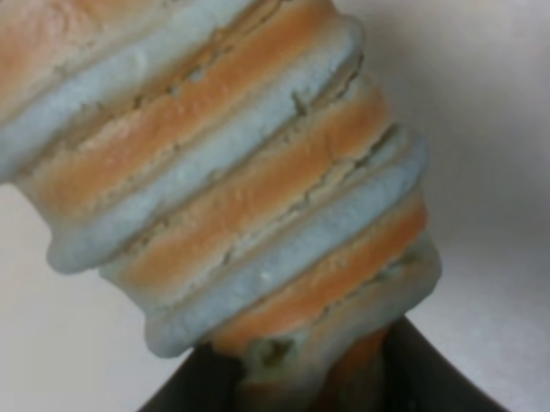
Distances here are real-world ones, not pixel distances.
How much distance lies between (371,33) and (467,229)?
0.106 m

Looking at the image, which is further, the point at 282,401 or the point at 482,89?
the point at 482,89

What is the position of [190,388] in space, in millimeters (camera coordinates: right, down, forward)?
(-12, 26, 79)

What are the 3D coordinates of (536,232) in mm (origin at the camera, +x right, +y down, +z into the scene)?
(130, 13, 272)

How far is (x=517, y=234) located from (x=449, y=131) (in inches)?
2.44

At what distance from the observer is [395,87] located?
0.867ft

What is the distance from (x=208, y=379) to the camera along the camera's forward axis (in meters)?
0.082

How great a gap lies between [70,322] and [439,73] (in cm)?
21.5

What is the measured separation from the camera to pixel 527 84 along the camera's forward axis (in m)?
0.265

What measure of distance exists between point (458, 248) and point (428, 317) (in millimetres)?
38

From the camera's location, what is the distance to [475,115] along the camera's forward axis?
267mm

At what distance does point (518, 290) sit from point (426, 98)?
0.349 ft

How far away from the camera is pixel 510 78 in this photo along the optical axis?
0.868ft

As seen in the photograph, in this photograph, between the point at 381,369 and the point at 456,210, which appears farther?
the point at 456,210

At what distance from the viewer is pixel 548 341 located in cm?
27.6

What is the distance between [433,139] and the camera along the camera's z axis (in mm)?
267

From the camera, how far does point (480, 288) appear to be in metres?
0.275

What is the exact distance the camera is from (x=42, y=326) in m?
0.269

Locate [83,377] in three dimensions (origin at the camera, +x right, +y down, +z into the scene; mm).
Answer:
(-93, 84, 272)

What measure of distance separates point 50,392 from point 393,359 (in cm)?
23.7

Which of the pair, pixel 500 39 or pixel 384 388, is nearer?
pixel 384 388
